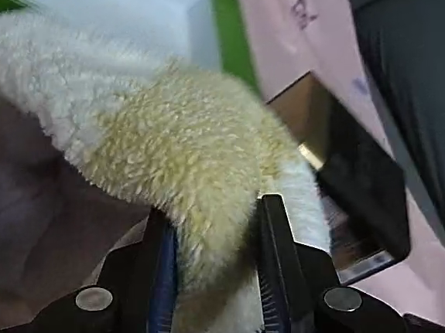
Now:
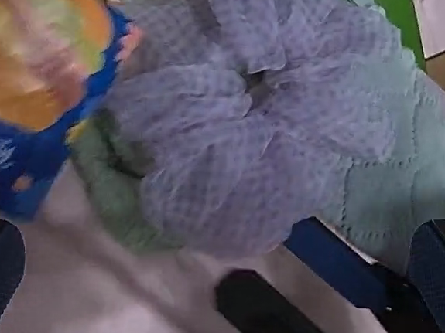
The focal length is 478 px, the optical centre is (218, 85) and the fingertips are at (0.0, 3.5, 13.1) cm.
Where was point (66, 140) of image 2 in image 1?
out of view
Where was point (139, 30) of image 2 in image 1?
out of view
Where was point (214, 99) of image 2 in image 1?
[11, 188]
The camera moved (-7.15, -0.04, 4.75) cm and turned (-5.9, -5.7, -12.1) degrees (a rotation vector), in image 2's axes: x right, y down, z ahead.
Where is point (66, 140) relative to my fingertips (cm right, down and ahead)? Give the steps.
In image 1: out of view, so can't triangulate
Depth by eye ≈ 13.3 cm
Right of the camera ≈ -4.4 cm
Down from the camera ≈ 1.6 cm
From the fingertips = (right, down, depth) - fingertips = (-4.4, 1.6, 13.3) - (0.0, 3.5, 13.1) = (-4.4, -1.9, 0.2) cm
Between the fingers? maybe
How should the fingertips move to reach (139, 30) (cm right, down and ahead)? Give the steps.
In image 1: out of view, so can't triangulate
Depth by eye ≈ 14.0 cm
Right of the camera = (x - centre x) * depth / focal length = (139 - 218) * 14.0 / 478 = -2.3 cm
Down from the camera = (y - centre y) * depth / focal length = (30 - 85) * 14.0 / 478 = -1.6 cm
From the fingertips = (right, down, depth) - fingertips = (-2.3, -1.6, 14.0) - (0.0, 3.5, 13.1) = (-2.3, -5.1, 0.9) cm
Between the fingers? no
